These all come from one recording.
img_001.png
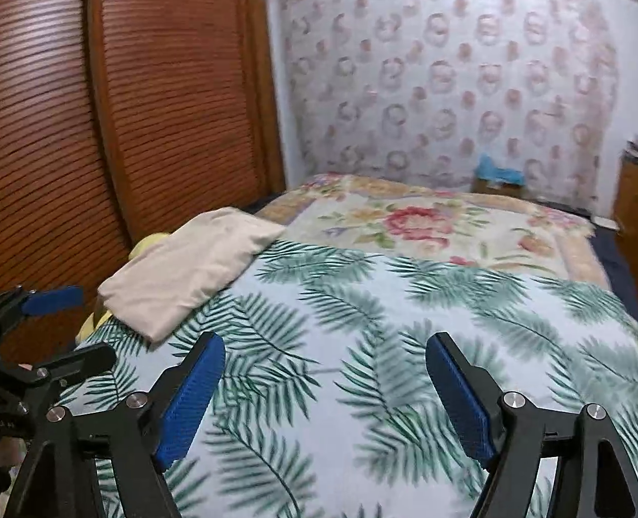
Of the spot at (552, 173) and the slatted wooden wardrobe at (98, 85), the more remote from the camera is the spot at (552, 173).
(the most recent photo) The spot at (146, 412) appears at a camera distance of 0.071 m.
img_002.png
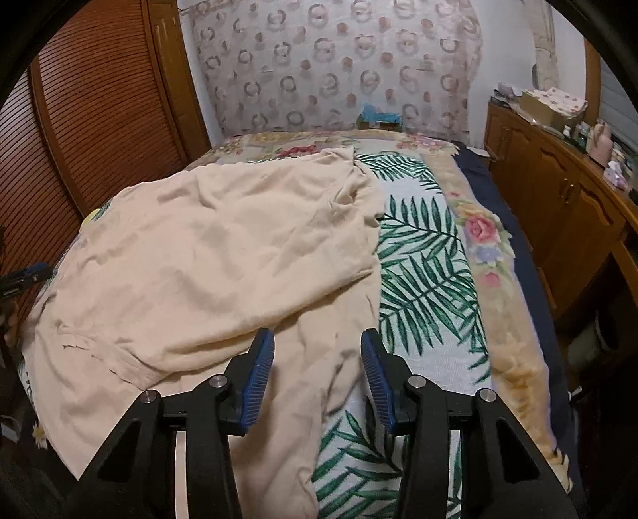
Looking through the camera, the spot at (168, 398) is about 0.069 m away.
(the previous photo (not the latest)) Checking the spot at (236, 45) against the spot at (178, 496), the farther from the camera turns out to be the spot at (236, 45).
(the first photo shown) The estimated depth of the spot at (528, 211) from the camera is 1.108 m.
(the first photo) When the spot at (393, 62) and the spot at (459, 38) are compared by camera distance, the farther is the spot at (393, 62).
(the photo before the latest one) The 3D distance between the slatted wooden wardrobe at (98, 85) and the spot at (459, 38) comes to 1.853 m.
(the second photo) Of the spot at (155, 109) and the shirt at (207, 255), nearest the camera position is the shirt at (207, 255).
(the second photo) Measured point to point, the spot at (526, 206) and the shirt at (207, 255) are 1.581 m apart.
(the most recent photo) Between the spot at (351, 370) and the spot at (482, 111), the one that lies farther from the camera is the spot at (482, 111).
